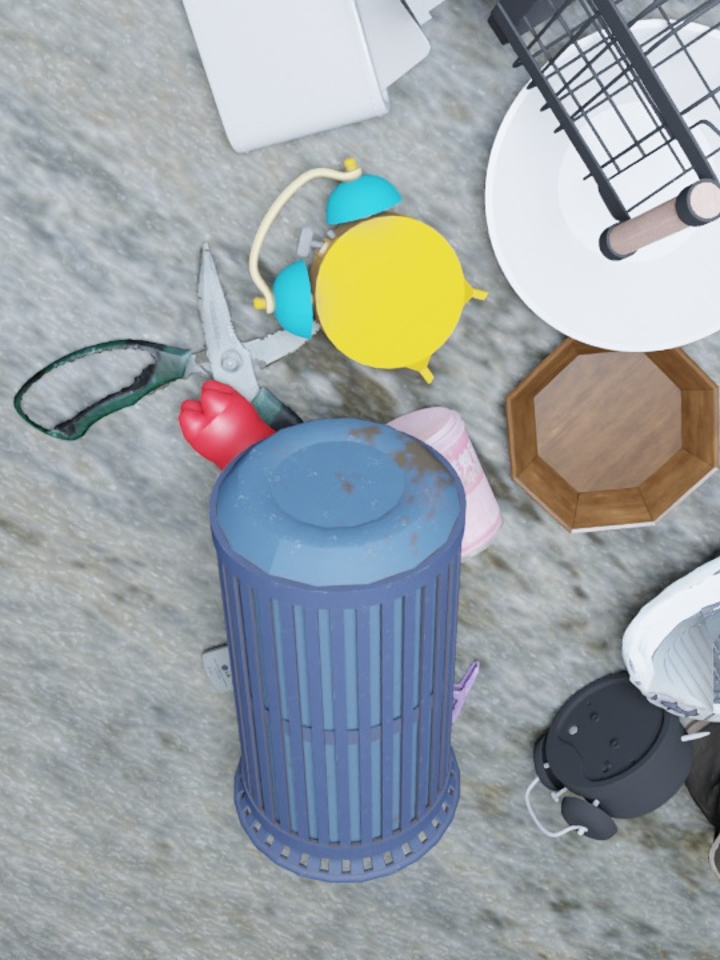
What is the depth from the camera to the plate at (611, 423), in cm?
72.9
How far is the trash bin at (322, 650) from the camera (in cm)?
67.8
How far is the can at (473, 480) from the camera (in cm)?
72.0
